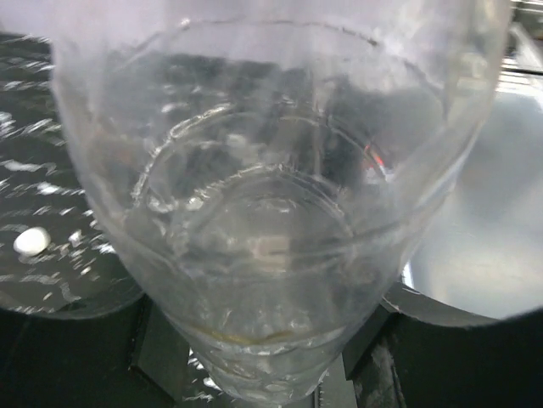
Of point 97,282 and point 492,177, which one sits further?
point 492,177

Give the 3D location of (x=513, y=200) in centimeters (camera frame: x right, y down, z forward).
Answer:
(41.1, -1.2, 55.7)

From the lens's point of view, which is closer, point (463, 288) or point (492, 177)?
point (463, 288)

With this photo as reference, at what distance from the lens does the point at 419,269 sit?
46.3 cm

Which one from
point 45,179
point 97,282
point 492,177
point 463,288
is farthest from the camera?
point 492,177

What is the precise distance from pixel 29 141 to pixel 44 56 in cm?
24.6

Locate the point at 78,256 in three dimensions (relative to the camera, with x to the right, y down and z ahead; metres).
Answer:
(-0.253, 0.064, 0.427)

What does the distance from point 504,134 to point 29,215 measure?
845 millimetres

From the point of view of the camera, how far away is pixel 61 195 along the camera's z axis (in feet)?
1.57

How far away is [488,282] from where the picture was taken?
1.513 ft

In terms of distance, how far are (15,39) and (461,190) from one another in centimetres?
92.2

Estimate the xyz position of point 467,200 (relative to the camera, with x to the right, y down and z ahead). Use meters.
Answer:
(0.325, -0.012, 0.547)

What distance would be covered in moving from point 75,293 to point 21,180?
21.4cm

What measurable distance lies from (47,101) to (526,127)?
93.6cm

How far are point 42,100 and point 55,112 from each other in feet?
0.15

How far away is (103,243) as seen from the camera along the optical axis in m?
0.44

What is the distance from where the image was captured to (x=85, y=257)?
16.83 inches

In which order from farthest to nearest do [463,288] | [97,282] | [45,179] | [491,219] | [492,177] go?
1. [492,177]
2. [491,219]
3. [45,179]
4. [463,288]
5. [97,282]

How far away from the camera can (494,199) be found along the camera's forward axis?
1.818 ft

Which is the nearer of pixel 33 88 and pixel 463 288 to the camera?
pixel 463 288

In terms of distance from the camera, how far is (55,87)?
0.60 meters

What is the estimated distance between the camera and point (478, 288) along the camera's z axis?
0.45 meters

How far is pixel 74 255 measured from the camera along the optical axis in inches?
16.83
